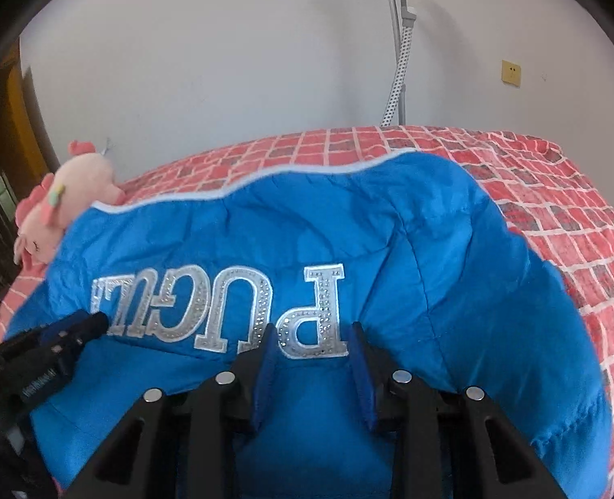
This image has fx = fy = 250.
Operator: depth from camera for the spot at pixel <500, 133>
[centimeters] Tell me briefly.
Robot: From the viewpoint of this photo, the spot at pixel <500, 133> is 37 centimeters away.
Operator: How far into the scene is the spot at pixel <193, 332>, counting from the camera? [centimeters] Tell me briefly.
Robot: The range from the camera to the spot at pixel <193, 332> is 12 centimeters.
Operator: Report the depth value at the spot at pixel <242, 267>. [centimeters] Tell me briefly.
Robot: Looking through the camera, the spot at pixel <242, 267> is about 14 centimeters away.
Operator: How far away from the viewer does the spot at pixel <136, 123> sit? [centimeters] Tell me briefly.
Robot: The distance from the camera to the spot at pixel <136, 123> is 78 centimeters.
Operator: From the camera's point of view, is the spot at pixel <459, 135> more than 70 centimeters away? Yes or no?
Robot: no
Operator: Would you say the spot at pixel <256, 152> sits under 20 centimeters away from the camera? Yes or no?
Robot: no
